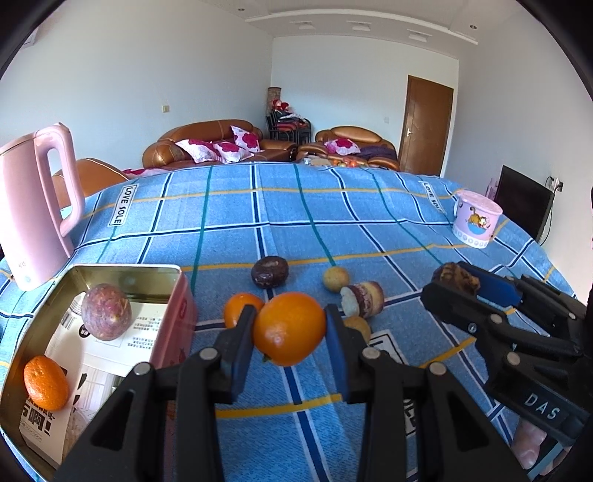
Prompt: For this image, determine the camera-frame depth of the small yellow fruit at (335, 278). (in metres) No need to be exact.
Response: That's 0.21 metres.

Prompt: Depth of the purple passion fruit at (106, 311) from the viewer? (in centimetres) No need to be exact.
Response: Maybe 13 centimetres.

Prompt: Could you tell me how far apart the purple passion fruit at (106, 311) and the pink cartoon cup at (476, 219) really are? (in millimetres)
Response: Roughly 514 millimetres in a straight line.

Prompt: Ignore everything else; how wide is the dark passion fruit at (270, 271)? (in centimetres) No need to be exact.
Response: Just about 4 centimetres.

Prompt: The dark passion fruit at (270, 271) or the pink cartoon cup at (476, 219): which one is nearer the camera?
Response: Pretty sure it's the dark passion fruit.

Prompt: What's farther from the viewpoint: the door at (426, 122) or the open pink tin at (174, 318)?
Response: That's the door.

